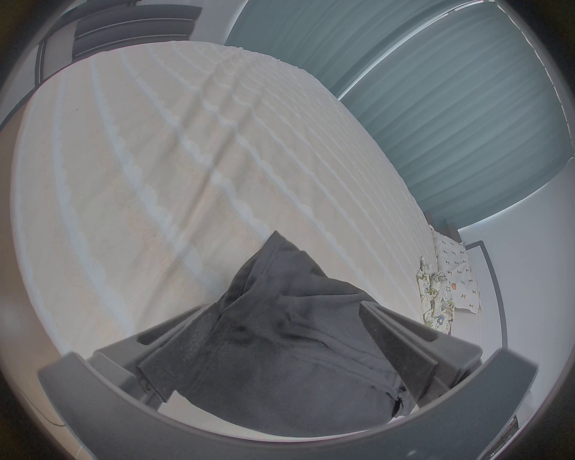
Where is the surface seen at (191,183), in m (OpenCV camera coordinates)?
(-0.099, -0.048, 0.142)

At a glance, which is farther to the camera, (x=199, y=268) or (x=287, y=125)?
(x=287, y=125)

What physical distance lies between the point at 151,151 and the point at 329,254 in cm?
26.0

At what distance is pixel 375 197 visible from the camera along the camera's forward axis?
1.397 feet

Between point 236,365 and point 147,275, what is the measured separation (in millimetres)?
101

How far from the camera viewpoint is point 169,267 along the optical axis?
10.7cm

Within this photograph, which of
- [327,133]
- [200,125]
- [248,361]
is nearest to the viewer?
[248,361]

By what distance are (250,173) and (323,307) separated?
18.9cm

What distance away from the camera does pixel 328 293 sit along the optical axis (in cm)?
18.0

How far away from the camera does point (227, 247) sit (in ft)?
0.469

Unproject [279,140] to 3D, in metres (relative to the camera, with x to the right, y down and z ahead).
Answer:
(-0.014, -0.160, 0.255)

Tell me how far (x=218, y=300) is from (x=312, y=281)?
0.341 ft

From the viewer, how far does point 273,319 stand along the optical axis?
5.27 inches

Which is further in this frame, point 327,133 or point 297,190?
point 327,133

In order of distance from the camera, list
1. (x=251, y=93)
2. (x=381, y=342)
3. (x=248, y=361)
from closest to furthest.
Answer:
1. (x=381, y=342)
2. (x=248, y=361)
3. (x=251, y=93)

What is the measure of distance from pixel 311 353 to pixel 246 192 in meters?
0.195

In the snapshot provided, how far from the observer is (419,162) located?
1068 mm

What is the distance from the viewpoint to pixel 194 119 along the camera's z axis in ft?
0.557

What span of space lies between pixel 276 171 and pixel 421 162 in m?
1.575

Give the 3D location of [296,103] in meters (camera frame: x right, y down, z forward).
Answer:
(0.027, -0.371, 0.379)

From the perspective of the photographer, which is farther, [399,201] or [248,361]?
[399,201]

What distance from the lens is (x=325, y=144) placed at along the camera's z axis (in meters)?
0.360

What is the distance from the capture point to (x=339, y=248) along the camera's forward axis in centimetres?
23.7
